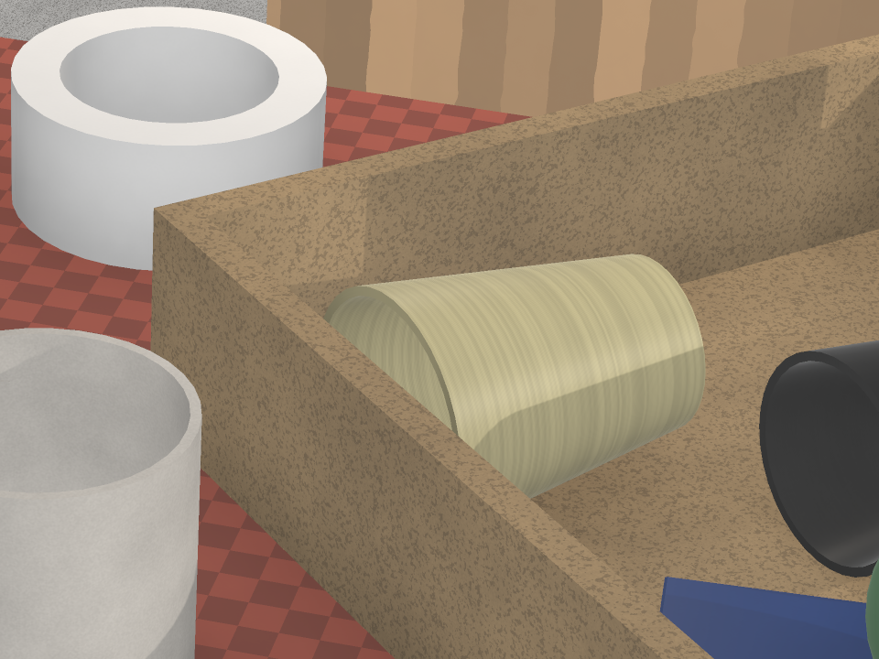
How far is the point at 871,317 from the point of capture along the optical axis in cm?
111.3

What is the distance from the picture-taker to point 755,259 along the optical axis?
1140mm

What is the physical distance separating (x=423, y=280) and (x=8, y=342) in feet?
0.438

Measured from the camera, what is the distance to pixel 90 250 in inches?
44.01

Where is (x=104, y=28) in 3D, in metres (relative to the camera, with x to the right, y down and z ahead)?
(-0.119, -0.107, 1.167)

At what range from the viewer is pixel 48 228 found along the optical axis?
3.693 feet

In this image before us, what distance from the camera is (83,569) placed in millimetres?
837

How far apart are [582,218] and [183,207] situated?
0.151m

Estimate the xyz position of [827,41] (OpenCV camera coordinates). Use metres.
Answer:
(0.287, -0.213, 2.436)

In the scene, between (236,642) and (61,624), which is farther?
(236,642)

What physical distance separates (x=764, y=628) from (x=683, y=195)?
247mm

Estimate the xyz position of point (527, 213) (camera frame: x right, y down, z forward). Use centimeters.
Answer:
(2.9, -3.8, 106.9)

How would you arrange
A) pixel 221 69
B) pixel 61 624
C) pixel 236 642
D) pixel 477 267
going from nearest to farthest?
1. pixel 61 624
2. pixel 236 642
3. pixel 477 267
4. pixel 221 69

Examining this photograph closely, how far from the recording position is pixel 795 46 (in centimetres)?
244.3

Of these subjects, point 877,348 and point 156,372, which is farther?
point 877,348

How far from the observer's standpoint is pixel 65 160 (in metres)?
1.106

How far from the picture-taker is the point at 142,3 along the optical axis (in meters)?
3.416

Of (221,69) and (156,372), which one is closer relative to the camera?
(156,372)

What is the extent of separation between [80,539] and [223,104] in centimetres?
37.6

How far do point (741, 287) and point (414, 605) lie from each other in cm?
25.4

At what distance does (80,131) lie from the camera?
109.7cm

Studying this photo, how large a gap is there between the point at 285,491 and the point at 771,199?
0.247 metres

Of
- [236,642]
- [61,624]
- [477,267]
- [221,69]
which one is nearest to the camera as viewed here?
[61,624]
